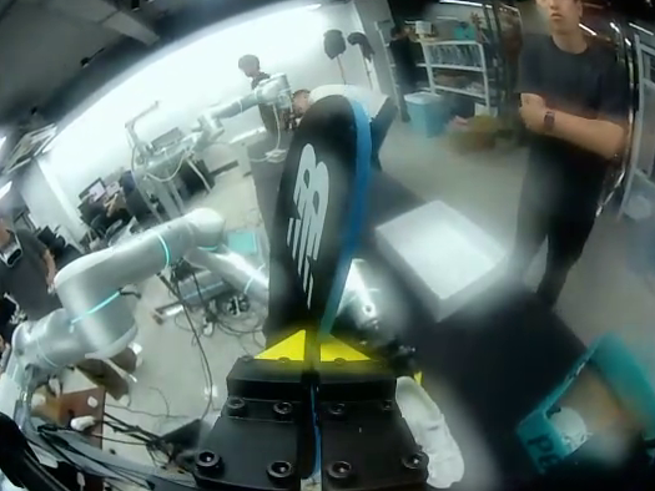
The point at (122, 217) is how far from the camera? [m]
3.036 m
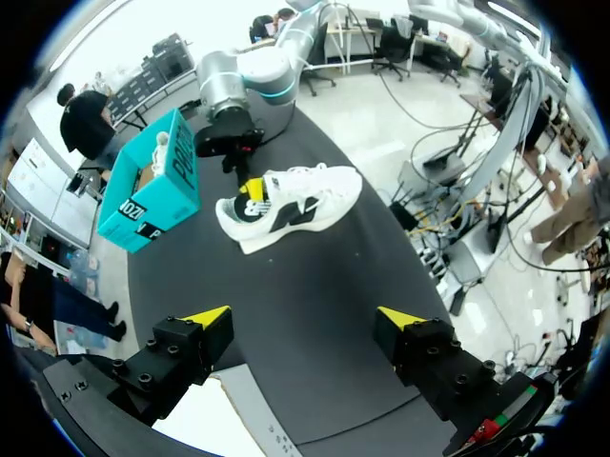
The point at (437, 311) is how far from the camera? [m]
0.304 m
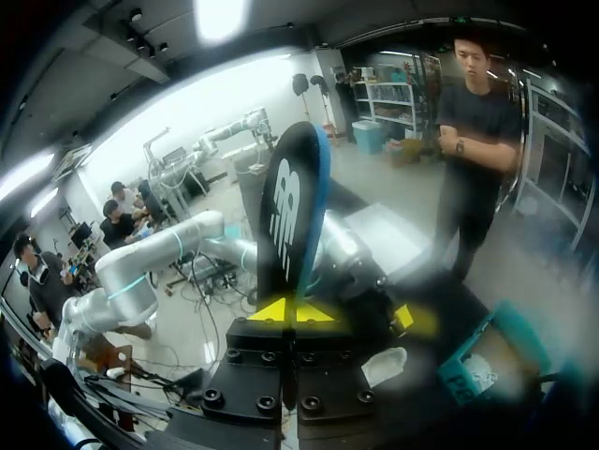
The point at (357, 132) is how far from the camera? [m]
3.502 m
